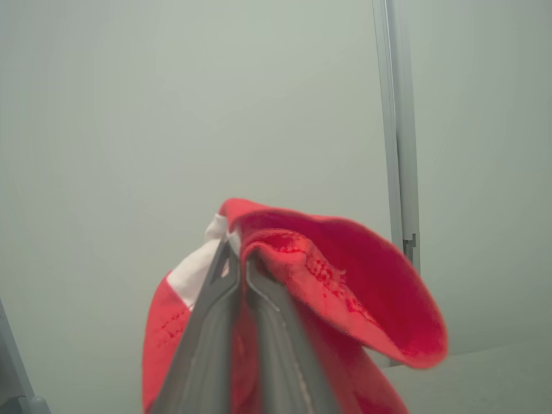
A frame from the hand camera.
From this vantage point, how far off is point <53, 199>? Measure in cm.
Approx. 56.8 centimetres
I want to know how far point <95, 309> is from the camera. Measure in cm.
Approx. 61.4 centimetres
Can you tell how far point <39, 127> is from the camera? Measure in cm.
Approx. 54.1 centimetres
